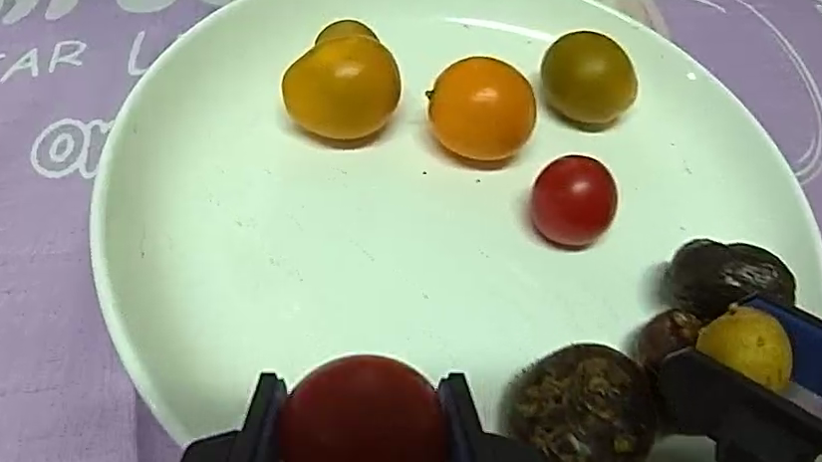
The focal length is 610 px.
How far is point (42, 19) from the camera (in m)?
0.259
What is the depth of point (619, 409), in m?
0.146
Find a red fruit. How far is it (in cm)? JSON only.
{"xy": [365, 429], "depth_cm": 9.9}
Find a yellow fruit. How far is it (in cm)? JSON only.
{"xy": [745, 345], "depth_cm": 11.5}
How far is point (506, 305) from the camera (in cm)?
19.2
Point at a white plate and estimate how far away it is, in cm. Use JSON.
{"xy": [160, 340], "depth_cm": 15.3}
